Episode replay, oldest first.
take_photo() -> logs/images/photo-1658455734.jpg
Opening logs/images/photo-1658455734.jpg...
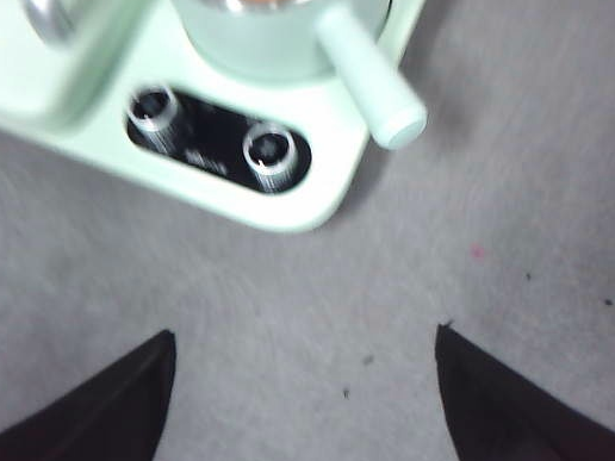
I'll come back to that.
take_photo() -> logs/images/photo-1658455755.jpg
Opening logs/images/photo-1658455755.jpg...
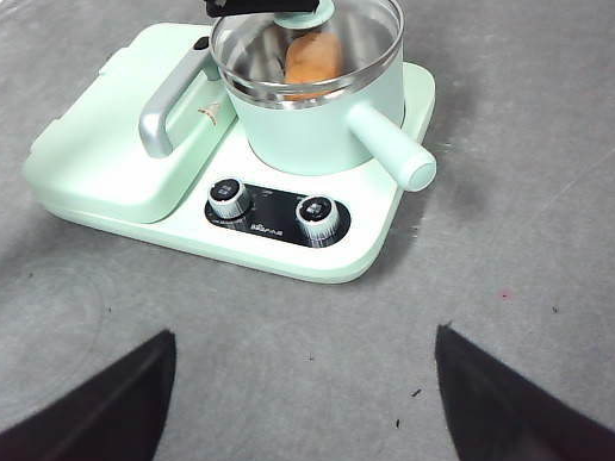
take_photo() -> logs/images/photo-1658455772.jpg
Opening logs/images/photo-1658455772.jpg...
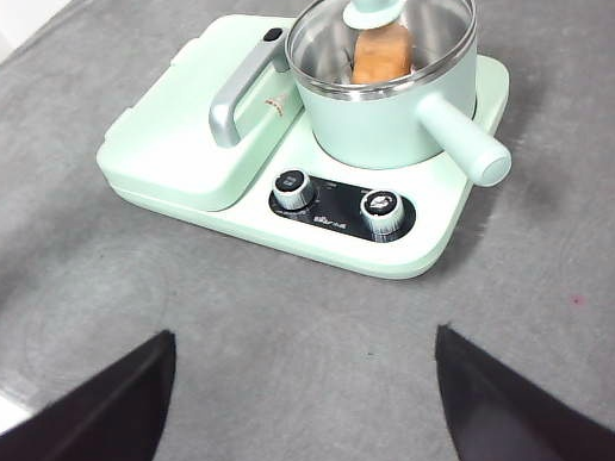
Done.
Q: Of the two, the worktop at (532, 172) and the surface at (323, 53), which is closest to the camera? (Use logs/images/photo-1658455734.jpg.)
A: The surface at (323, 53).
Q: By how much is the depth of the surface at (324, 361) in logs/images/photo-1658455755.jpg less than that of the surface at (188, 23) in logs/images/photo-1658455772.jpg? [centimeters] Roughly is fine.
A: 40 cm.
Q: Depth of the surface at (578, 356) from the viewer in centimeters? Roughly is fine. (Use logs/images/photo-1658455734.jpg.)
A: 36 cm.
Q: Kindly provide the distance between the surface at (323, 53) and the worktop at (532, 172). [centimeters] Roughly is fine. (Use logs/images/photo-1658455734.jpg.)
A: 18 cm.
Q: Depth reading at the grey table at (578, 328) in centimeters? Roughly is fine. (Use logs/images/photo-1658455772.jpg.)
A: 40 cm.
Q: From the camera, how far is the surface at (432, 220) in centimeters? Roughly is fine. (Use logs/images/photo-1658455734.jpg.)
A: 39 cm.
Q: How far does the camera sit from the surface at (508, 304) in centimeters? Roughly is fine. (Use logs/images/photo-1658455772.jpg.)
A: 43 cm.
